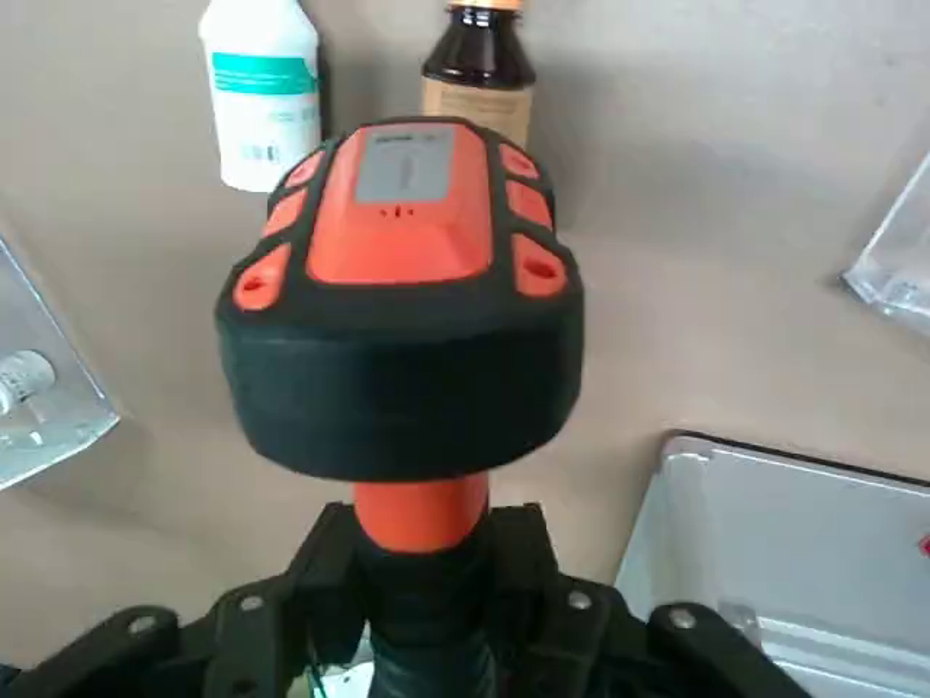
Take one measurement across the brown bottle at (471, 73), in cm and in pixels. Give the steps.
True span ≈ 4.2 cm
Opposite edges: (422, 73), (534, 73)
Span in pixels = 534 − 422 = 112 px
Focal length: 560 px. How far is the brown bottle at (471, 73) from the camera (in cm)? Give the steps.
Distance = focal length × true span ÷ span in pixels = 560 × 4.2 ÷ 112 = 21.0 cm
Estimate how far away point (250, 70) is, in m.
0.22
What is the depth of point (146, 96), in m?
0.28
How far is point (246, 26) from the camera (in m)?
0.21
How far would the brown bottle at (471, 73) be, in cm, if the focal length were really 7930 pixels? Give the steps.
Distance = focal length × true span ÷ span in pixels = 7930 × 4.2 ÷ 112 = 297.4 cm
